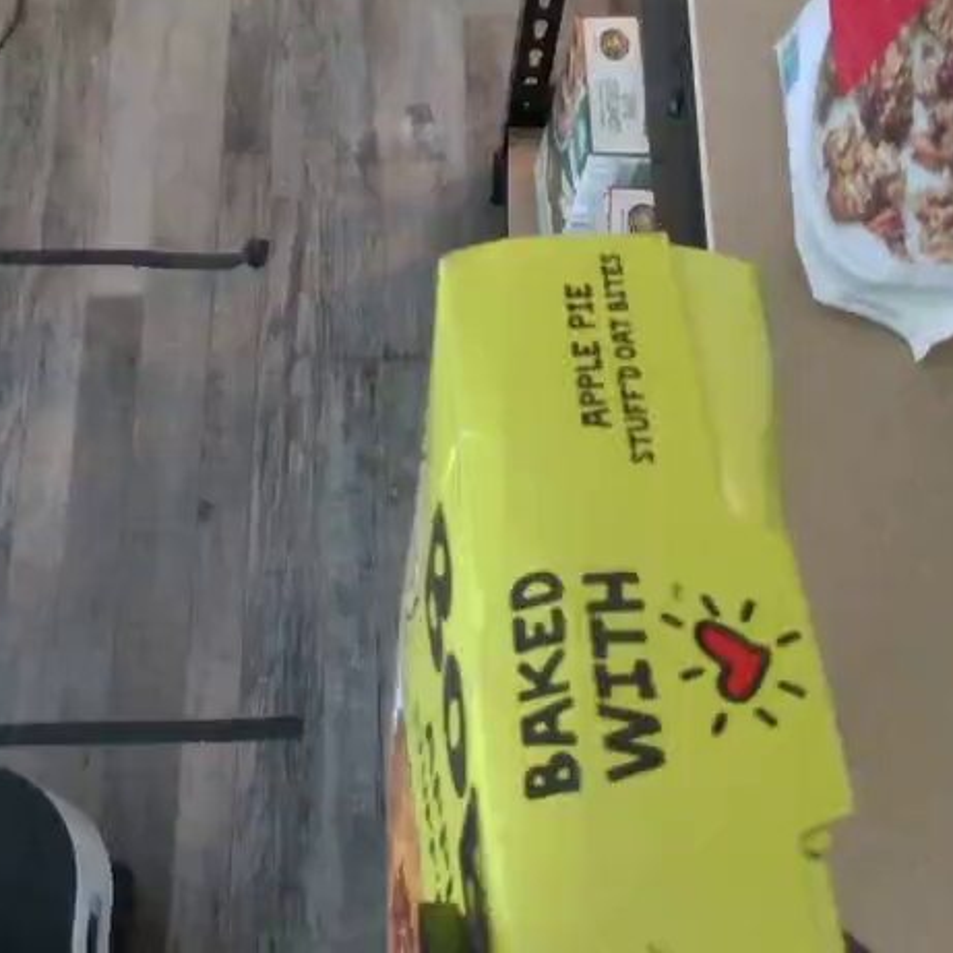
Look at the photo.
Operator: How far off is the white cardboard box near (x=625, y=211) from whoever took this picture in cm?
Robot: 90.3 cm.
